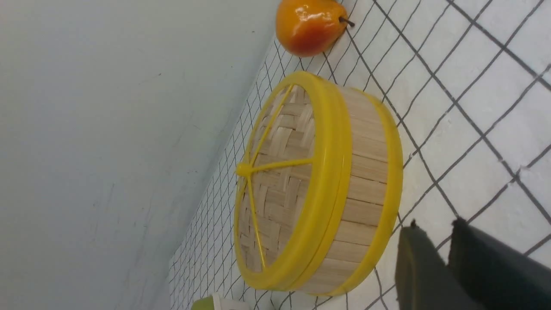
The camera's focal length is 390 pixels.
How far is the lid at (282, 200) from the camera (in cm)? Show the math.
True span ≈ 21.3 cm
Edges: (248, 284), (331, 83)
Span in pixels = √((331 - 248)² + (284 - 83)²) = 217 px
Distance from the camera = focal length · true span / span in pixels = 390 · 21.3 / 217 = 38.3 cm
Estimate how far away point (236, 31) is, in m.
0.790
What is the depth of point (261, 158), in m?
0.402
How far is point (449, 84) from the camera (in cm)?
30.2
